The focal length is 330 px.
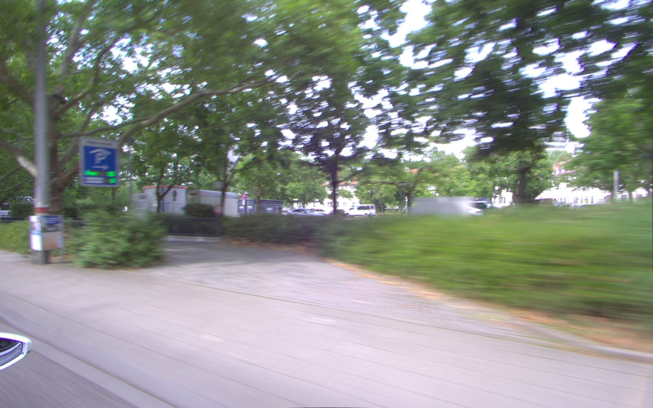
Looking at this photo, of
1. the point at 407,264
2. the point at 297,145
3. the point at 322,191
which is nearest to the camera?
the point at 407,264

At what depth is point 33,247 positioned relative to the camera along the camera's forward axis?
8.93 m

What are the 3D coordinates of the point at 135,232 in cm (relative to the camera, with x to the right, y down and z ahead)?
(-506, 56, 882)

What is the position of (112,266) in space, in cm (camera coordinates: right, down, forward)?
(-528, 132, 823)

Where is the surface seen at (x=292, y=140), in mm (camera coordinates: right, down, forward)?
(-1910, -3751, 18682)

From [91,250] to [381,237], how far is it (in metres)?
7.16

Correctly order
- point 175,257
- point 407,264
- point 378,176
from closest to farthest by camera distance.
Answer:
point 407,264 < point 175,257 < point 378,176

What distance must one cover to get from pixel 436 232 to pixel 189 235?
50.8ft

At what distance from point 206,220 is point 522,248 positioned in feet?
54.7

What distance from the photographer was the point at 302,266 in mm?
8519

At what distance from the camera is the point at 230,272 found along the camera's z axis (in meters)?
7.88

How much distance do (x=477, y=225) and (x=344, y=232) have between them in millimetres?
4387

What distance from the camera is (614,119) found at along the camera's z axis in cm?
1804

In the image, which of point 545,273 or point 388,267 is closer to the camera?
point 545,273

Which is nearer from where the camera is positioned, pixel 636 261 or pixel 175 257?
pixel 636 261

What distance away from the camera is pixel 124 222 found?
31.0ft

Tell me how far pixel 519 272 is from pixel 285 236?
9.20 meters

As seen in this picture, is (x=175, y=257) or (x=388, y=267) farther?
(x=175, y=257)

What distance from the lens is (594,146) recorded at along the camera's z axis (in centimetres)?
2144

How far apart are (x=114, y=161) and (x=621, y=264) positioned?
1347cm

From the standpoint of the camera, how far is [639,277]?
3.47 m

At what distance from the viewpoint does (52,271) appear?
7.81 m

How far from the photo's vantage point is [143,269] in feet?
26.9
